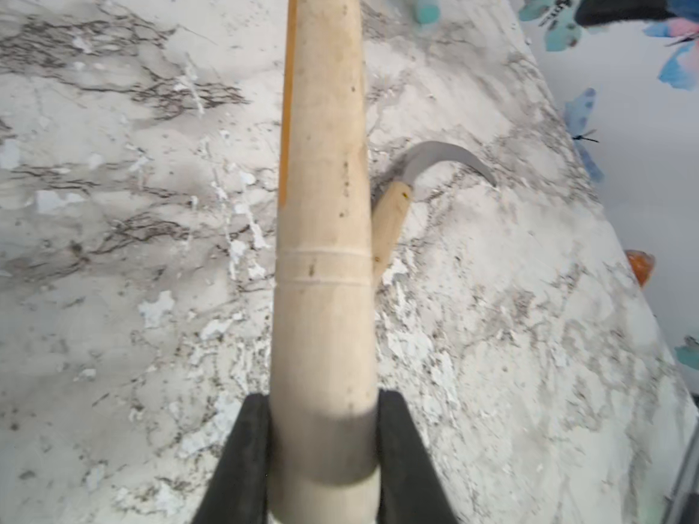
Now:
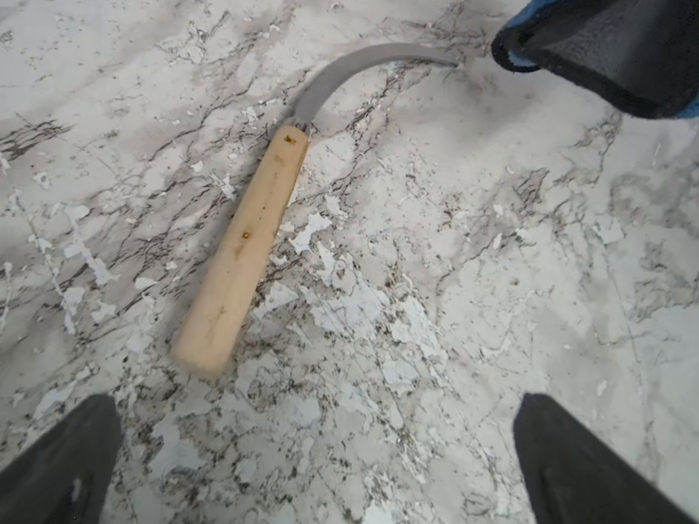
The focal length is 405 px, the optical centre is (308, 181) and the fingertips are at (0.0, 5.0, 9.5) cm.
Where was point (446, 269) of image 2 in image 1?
[469, 340]
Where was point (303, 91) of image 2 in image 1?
[407, 156]
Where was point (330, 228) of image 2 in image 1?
[406, 275]
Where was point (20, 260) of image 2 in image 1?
[204, 199]
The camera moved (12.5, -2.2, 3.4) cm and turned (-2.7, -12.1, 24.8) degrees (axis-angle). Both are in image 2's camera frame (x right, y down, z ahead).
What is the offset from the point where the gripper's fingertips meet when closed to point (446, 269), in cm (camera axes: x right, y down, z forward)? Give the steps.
Match in image 1: (469, 340)
Lens distortion: small
With the camera's turn undone = (469, 340) rotated by (2.7, 12.1, -24.8) degrees = (630, 228)
Shift in x = 630 - 446 = 184 px
Pixels from centre = 630 - 308 = 322 px
Depth = (focal length · move right - pixels from centre · move ahead) / shift = (405 · 12.5 - 322 · 3.4) / 184 = (5062.5 - 1094.8) / 184 = 3967.7 / 184 = 21.6 cm
Right of the camera ≈ 7.4 cm
Down from the camera ≈ 4.3 cm
Offset = (right, down, depth) - fingertips = (7.4, 4.3, 21.6) - (0.0, 5.0, 9.5) = (7.4, -0.7, 12.1) cm
Would the fingertips close on that exact spot? no
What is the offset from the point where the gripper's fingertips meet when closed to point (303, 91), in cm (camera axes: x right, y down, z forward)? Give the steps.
Match in image 1: (407, 156)
Lens distortion: small
With the camera's turn undone = (407, 156) rotated by (2.7, 12.1, -24.8) degrees = (476, 73)
Shift in x = 476 - 303 = 173 px
Pixels from centre = 476 - 308 = 168 px
Depth = (focal length · move right - pixels from centre · move ahead) / shift = (405 · 12.5 - 168 · 3.4) / 173 = (5062.5 - 571.2) / 173 = 4491.3 / 173 = 26.0 cm
Right of the camera ≈ -0.3 cm
Down from the camera ≈ -5.4 cm
Offset = (right, down, depth) - fingertips = (-0.3, -5.4, 26.0) - (0.0, 5.0, 9.5) = (-0.3, -10.4, 16.5) cm
Would the fingertips close on that exact spot? no
